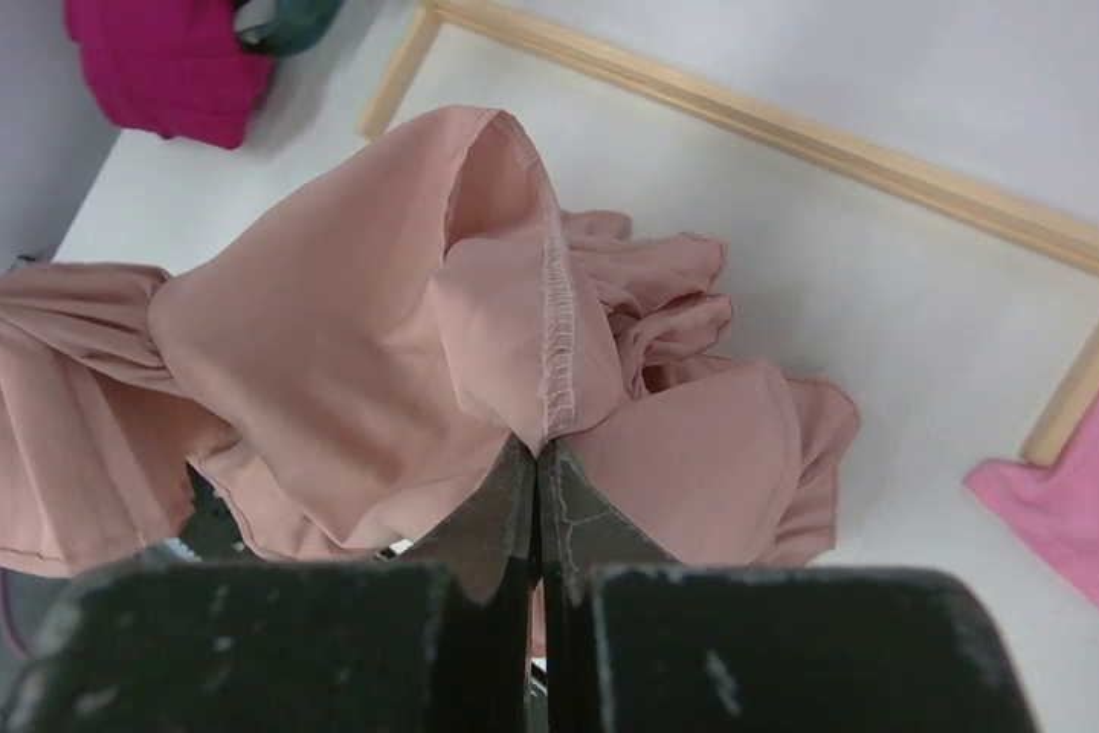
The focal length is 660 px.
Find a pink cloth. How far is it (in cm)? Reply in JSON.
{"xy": [1098, 512], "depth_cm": 41.3}
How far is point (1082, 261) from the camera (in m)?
0.431
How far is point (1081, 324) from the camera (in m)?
0.437
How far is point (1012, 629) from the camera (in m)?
0.429
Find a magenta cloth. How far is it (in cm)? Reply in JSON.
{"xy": [177, 83], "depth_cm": 57.8}
